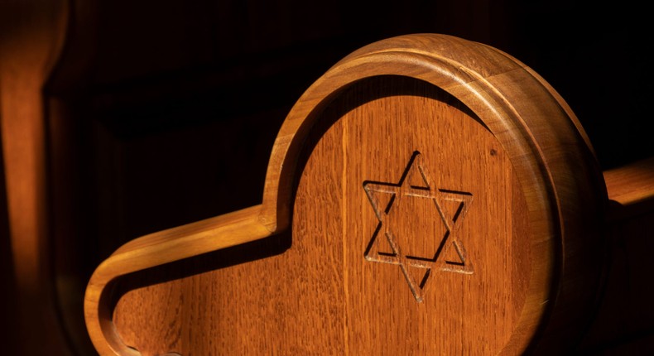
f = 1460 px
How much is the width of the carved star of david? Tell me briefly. Somewhere near 2.7 inches.
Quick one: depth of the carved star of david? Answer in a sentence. It's 36.6 inches away.
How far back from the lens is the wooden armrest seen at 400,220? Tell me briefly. Looks like 37.4 inches.
